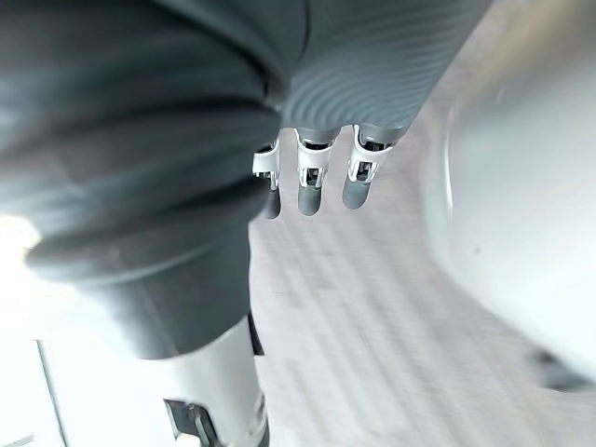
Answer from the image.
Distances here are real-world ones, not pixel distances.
How far apart, point to point, are the spot at column 254, row 169 and the spot at column 223, row 175? Roughly is fine. Tell me briefly.
Answer:
Somewhere around 6 cm.
Camera distance of the spot at column 254, row 169? Roughly is fine. Tell me briefly.
Answer:
Roughly 12 cm.
Please report the distance between the lens and the spot at column 350, row 79. Roughly is fine. Tell me briefly.
Answer:
Somewhere near 7 cm.
Work out how far the spot at column 407, row 264 is from the camera's viewpoint. Roughly is fine. Tell me briefly.
Answer:
Close to 58 cm.
The spot at column 455, row 358 or the spot at column 223, row 175, which one's closer? Tell me briefly.
Answer:
The closer one is the spot at column 223, row 175.
Where along the depth axis is the spot at column 247, row 281, counting from the camera? Roughly is fine. Tell me briefly.
Answer:
8 cm from the camera.
